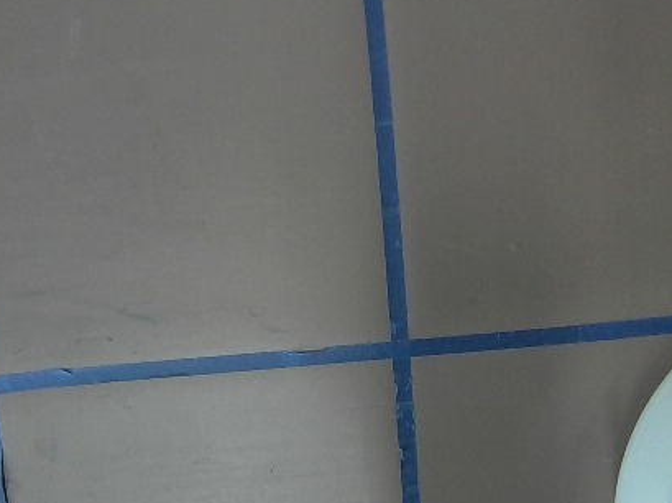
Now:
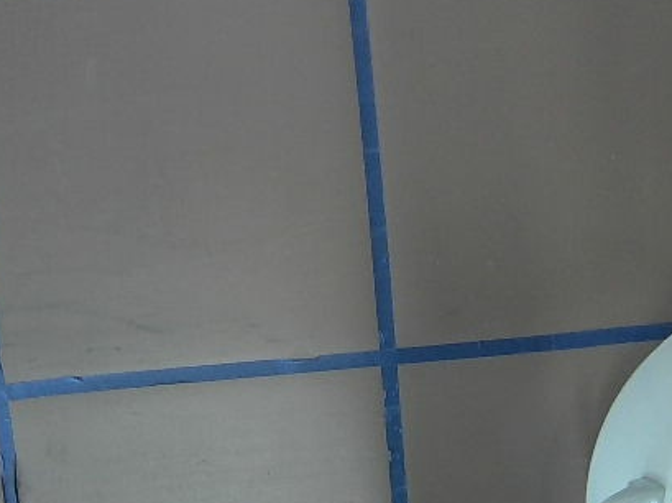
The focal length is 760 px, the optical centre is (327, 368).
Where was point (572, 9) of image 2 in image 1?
out of view
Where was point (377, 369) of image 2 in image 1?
[388, 361]
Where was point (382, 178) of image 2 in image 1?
[395, 154]
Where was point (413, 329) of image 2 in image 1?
[427, 319]
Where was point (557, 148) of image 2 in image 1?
[589, 121]
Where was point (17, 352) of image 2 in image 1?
[1, 342]
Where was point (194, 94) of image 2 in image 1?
[189, 60]
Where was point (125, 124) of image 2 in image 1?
[113, 93]
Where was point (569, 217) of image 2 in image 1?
[600, 198]
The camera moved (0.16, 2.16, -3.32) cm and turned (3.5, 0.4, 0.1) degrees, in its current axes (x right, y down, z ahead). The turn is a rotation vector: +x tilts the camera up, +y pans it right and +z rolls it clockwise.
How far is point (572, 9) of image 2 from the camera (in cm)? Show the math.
In image 1: out of view, so can't triangulate
Depth by eye ≈ 43.2 cm
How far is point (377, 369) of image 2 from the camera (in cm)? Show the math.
In image 1: (388, 361)
Lens distortion: small
With the camera's turn undone = (388, 361) rotated by (-3.5, -0.4, -0.1) degrees = (383, 407)
Shift in y = 407 - 369 = 38 px
Pixels from centre = 407 - 368 = 39 px
Depth = (focal length · move down - pixels from centre · move ahead) / shift = (760 · 2.16 - 39 · (-3.32)) / 38 = (1641.6 - (-129.48)) / 38 = 1771.08 / 38 = 46.6 cm
